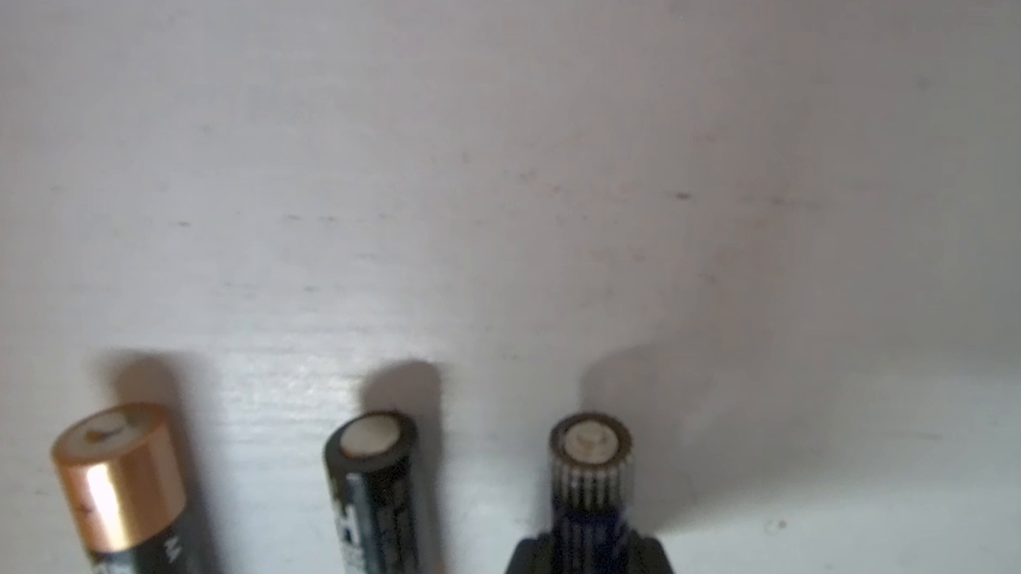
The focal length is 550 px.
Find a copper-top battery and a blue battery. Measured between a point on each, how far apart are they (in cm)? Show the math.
Copper-top battery: pixel (112, 456), depth ~ 7.9 cm
Blue battery: pixel (588, 446), depth ~ 8.4 cm
Offset in the image plane ~ 6.9 cm
Depth offset = 8.4 - 7.9 = 0.5 cm
Straight-line distance = sqrt(offset in the image plane**2 + depth offset**2) = sqrt(6.9**2 + 0.5**2) = 6.9 cm
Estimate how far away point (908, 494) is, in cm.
9.8
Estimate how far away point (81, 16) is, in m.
0.068
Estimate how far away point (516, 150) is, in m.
0.075
